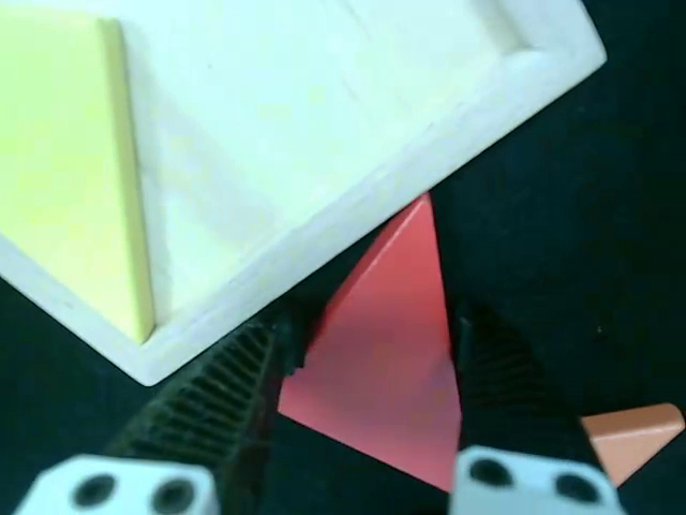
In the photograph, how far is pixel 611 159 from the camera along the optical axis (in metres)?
0.10

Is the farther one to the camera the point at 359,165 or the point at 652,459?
the point at 652,459

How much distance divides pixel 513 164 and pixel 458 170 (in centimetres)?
1.1

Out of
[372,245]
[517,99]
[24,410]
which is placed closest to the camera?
[517,99]

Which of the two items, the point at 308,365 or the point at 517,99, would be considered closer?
the point at 517,99

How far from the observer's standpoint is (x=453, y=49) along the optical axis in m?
0.09

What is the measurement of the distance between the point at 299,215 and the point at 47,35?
0.06 m

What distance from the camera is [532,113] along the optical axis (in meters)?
0.09

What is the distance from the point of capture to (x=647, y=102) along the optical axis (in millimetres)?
94

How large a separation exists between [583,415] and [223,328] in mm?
99

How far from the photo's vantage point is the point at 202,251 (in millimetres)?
112

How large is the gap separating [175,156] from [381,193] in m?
0.04

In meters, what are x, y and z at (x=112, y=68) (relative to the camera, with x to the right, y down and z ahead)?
(-0.042, -0.034, 0.091)

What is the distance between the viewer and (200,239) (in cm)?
11.0

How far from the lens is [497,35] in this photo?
0.09 metres

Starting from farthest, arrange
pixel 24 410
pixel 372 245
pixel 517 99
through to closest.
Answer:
pixel 24 410, pixel 372 245, pixel 517 99

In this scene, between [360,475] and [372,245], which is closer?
[372,245]

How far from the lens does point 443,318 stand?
4.46 inches

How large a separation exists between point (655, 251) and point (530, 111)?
0.05 meters

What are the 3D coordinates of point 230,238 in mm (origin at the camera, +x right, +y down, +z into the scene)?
(-24, -3, 110)

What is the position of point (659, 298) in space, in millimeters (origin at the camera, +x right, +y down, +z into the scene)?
(76, 11, 114)

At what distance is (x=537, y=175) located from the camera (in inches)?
4.02

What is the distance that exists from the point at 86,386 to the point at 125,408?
0.01 m
